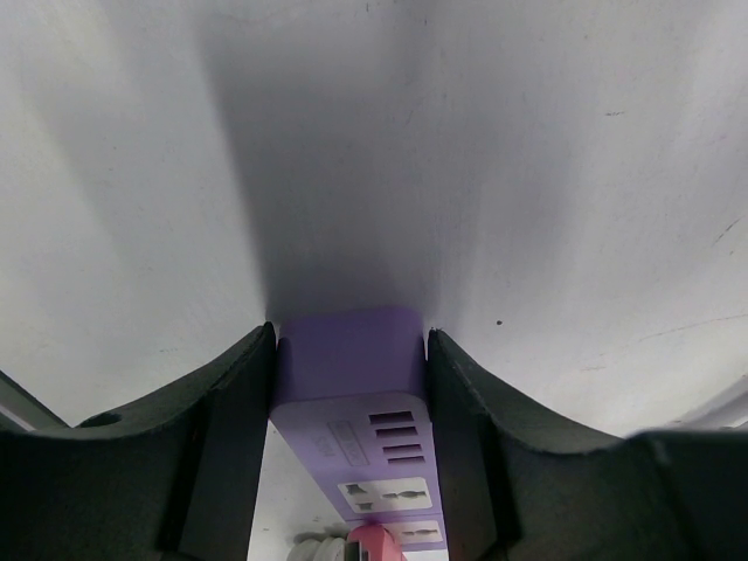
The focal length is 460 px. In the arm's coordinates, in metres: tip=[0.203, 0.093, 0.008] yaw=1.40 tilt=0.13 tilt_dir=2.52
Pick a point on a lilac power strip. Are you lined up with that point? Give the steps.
Lilac power strip: at (348, 411)
Going straight down, the gripper lands at: (354, 337)
Gap right in the image ~ -0.003 m
Gap up in the image ~ -0.001 m
Image right, in the arm's axes = (cos(yaw), sin(yaw)) = (cos(1.40), sin(1.40)) = (0.170, 0.985)
Image up, in the arm's axes = (-sin(yaw), cos(yaw)) = (-0.985, 0.170)
Move = gap right * image right + gap up * image up = -0.003 * (0.170, 0.985) + (-0.001) * (-0.985, 0.170) = (0.000, -0.003) m
Target = tip + move = (0.203, 0.093) + (0.000, -0.003) = (0.203, 0.090) m
Distance to move = sqrt(0.000**2 + (-0.003)**2) = 0.003 m
Lined up (within 0.02 m)? 0.003 < 0.02, so yes
